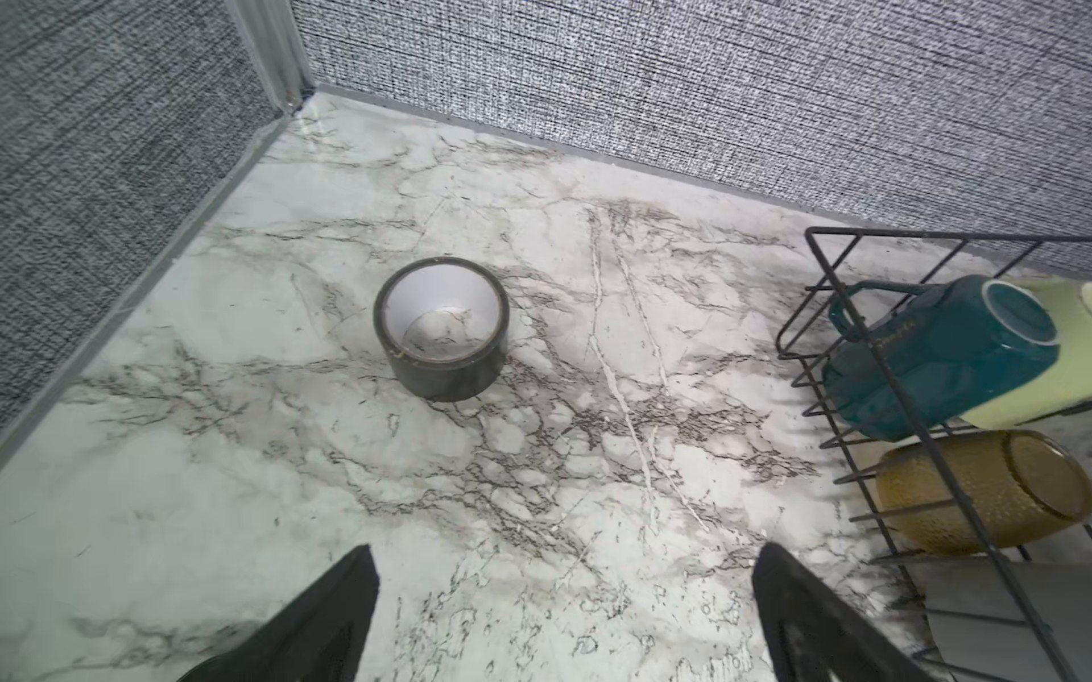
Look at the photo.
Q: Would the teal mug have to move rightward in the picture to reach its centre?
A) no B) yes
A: A) no
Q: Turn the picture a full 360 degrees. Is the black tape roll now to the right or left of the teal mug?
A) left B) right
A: A) left
